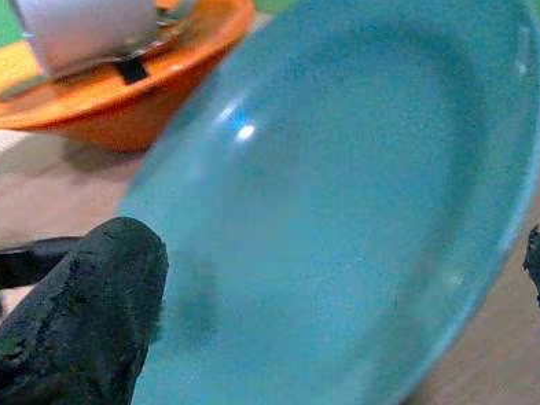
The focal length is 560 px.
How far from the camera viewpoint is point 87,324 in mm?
72

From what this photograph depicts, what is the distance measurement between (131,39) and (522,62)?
0.915 feet

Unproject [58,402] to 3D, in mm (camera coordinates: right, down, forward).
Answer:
(-24, 23, 66)

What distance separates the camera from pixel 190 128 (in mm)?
298

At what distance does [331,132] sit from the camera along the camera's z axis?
23.2 cm

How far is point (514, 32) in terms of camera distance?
0.148m

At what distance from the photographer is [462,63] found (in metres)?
0.172

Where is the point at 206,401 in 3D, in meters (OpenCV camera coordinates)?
(-0.020, 0.063, 0.177)

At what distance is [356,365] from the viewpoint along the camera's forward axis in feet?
0.452

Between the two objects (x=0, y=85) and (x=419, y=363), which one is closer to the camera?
(x=419, y=363)

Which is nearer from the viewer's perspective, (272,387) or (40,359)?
(40,359)

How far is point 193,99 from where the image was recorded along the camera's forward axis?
30.2 centimetres

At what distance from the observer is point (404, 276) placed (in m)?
0.153

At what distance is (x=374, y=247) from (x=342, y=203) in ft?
0.101

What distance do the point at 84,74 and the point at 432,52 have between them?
0.253 metres

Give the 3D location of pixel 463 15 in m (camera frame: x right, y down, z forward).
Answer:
(0.062, -0.060, 0.174)

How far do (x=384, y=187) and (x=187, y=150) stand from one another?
136 millimetres

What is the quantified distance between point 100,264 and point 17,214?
0.340 m

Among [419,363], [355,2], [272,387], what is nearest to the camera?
[419,363]

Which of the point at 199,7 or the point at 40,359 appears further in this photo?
the point at 199,7

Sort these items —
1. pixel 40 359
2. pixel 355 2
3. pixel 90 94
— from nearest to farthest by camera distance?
pixel 40 359, pixel 355 2, pixel 90 94

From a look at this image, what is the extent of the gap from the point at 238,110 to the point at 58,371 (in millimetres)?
233

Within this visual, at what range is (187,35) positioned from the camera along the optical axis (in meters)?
0.381
